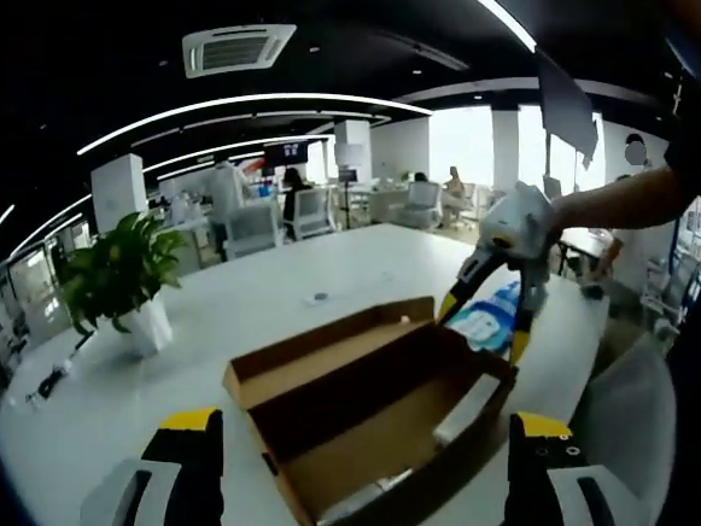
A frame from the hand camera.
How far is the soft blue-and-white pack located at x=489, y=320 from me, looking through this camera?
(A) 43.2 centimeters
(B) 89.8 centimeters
(A) 43.2 centimeters

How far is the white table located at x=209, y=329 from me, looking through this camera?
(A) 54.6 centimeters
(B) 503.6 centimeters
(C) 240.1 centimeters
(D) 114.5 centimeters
(A) 54.6 centimeters

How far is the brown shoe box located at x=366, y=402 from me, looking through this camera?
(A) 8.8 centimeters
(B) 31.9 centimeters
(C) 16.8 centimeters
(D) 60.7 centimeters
(B) 31.9 centimeters

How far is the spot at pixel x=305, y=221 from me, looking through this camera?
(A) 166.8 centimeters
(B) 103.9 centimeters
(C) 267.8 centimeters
(C) 267.8 centimeters

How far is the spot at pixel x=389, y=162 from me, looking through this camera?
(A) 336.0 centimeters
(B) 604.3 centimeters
(B) 604.3 centimeters

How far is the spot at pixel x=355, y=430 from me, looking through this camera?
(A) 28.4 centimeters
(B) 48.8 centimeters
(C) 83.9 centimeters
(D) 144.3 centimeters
(A) 28.4 centimeters

